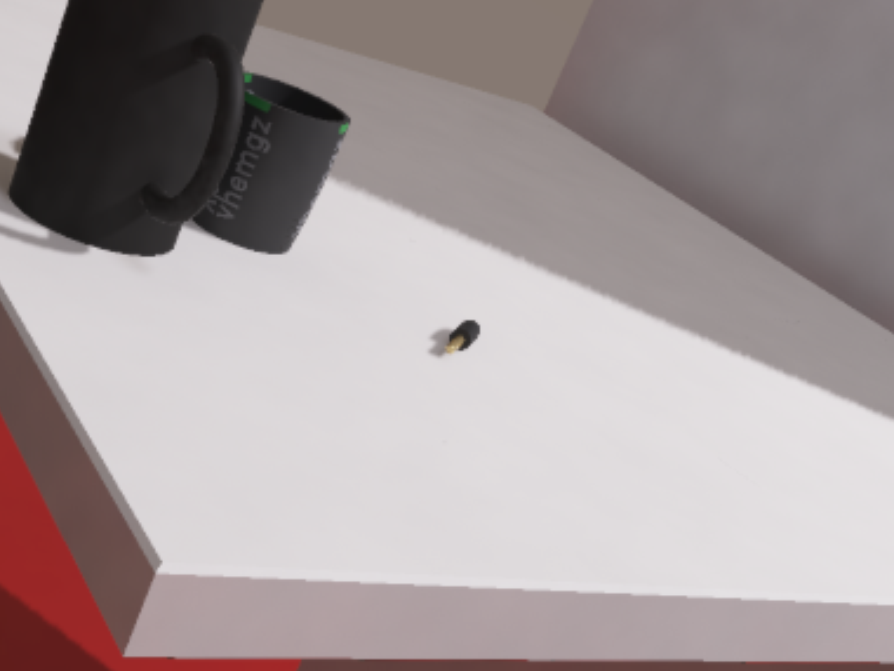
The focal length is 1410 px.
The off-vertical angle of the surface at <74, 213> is 0 degrees.
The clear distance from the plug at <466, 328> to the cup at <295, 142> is 8.2cm.
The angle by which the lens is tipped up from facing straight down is 73 degrees.
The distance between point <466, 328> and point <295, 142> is 10.5cm.
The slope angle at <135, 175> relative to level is 89 degrees.
